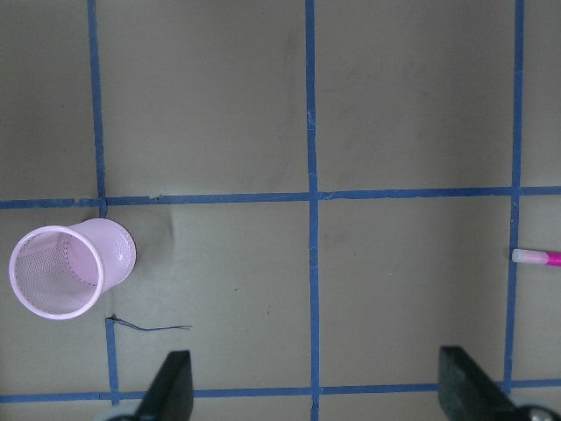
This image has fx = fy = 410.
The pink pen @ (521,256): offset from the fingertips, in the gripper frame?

10.6in right / 1.3in down / 12.6in forward.

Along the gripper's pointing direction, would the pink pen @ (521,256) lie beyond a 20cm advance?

Yes.

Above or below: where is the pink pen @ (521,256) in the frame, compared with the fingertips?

Above.

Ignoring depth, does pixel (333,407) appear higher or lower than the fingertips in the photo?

Lower.

